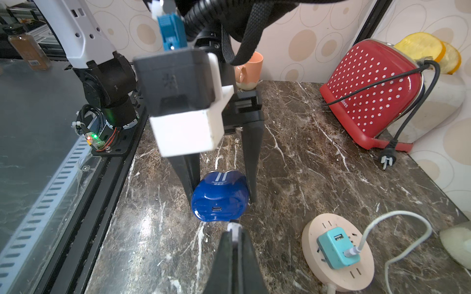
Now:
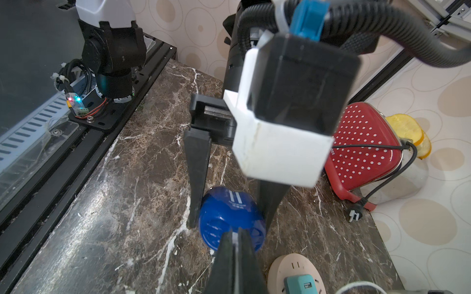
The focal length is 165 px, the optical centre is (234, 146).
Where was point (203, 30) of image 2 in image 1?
hidden
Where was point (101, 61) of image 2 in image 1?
[99, 97]
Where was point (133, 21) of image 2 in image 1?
[114, 52]
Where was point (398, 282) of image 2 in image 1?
[461, 217]
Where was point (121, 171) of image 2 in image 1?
[143, 184]
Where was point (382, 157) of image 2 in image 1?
[399, 88]
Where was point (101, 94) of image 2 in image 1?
[111, 126]
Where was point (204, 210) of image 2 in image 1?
moved
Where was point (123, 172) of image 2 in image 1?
[146, 184]
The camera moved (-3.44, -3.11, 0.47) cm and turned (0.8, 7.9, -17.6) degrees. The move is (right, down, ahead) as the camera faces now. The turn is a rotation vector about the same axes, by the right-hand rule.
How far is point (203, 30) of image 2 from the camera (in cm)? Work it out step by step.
Same point in image 1: hidden, so can't triangulate
Depth by eye ≈ 54.9 cm
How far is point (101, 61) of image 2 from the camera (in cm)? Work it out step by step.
Same point in image 1: (99, 97)
Lens distortion: small, but non-square pixels can throw off triangulation
Depth by eye ≈ 26.7 cm
